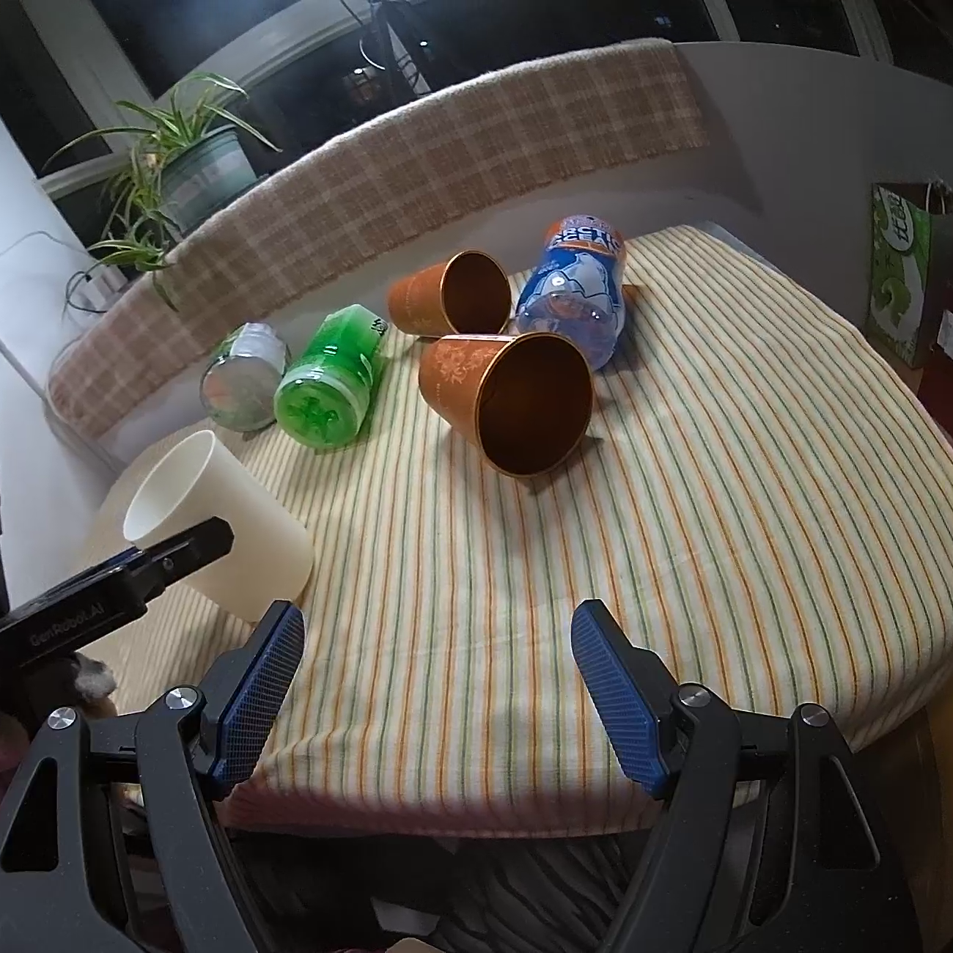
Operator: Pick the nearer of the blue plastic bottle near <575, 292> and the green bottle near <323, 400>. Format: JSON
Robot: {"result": "blue plastic bottle"}
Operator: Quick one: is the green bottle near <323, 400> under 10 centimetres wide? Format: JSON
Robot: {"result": true}
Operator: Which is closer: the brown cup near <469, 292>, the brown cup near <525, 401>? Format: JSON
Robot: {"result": "brown cup near <525, 401>"}
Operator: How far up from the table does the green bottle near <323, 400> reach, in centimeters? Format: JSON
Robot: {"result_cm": 6.3}
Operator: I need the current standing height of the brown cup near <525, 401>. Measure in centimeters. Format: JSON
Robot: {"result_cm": 7.0}
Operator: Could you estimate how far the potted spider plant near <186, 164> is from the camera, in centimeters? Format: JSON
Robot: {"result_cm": 40.7}
